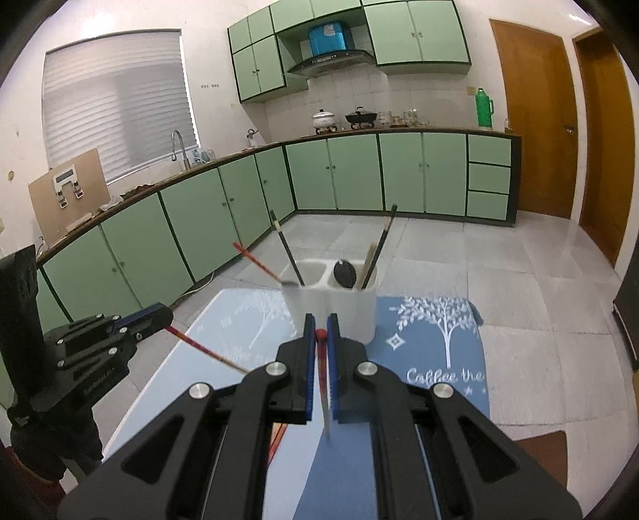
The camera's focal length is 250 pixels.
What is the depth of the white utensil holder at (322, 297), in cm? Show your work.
Physical size ≈ 14.2 cm
Edge pixels: (282, 290), (375, 305)
Apparent size = √((375 − 282)² + (305 − 290)²) = 94 px
Distance = focal length × physical size ÷ apparent size = 250 × 14.2 ÷ 94 = 37.8 cm
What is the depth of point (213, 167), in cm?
153.5
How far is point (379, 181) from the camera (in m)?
2.001
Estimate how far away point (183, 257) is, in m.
1.464
